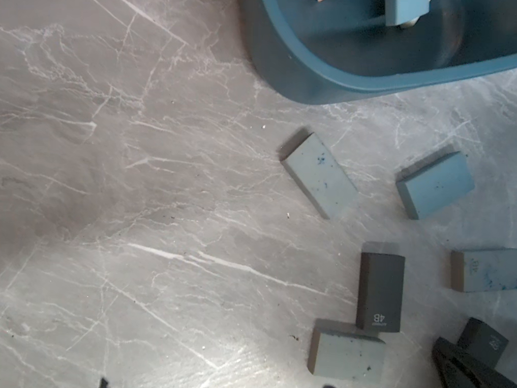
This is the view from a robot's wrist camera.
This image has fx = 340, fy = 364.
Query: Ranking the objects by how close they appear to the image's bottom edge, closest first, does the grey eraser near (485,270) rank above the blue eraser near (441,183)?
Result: Yes
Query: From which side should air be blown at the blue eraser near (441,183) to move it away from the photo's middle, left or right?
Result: Left
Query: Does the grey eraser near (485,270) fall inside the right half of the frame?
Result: Yes
